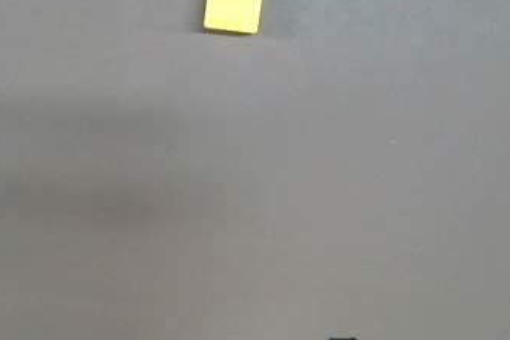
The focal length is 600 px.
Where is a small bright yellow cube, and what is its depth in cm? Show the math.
Pixel: (232, 9)
Endpoints: (207, 0), (259, 6)
Apparent span = √((259 - 207)² + (6 - 0)²) = 52 px
Physical span ≈ 4.8 cm
Distance = focal length × physical span / apparent span = 600 × 4.8 / 52 = 55.4 cm
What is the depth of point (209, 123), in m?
0.609
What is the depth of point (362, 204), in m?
0.615
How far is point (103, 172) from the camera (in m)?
0.623
